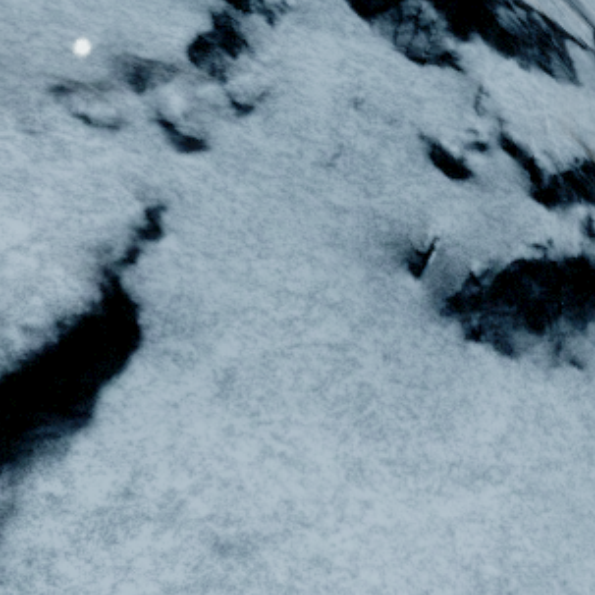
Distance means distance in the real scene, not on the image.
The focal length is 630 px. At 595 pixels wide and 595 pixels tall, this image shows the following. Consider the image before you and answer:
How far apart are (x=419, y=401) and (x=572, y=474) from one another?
2.68ft

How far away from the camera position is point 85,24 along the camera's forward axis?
2.70m

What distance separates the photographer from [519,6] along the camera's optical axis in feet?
13.8

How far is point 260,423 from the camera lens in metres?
2.08

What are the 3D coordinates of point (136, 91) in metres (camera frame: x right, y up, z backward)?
(-0.61, 0.80, -2.57)

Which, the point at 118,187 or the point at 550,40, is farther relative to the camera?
the point at 550,40

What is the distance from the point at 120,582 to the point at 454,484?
1222 mm

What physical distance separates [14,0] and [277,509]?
2.21 meters

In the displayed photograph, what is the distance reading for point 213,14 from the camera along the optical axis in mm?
3039

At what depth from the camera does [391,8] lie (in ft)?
11.6

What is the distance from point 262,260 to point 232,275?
0.15 m

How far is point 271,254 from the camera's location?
2438 millimetres

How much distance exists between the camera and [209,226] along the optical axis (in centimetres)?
237

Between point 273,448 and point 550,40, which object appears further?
point 550,40

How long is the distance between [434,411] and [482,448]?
252 mm

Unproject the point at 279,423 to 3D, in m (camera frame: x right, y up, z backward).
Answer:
(-0.05, -0.43, -2.11)

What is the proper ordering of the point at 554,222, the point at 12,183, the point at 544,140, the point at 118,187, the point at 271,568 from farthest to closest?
1. the point at 544,140
2. the point at 554,222
3. the point at 118,187
4. the point at 12,183
5. the point at 271,568

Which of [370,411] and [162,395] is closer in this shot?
[162,395]

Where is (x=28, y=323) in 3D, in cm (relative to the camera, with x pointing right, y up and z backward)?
(-76, -8, -191)

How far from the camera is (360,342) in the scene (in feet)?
7.97

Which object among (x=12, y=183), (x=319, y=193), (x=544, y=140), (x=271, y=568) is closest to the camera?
(x=271, y=568)

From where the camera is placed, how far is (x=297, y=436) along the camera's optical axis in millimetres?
2114

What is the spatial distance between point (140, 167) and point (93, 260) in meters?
0.44
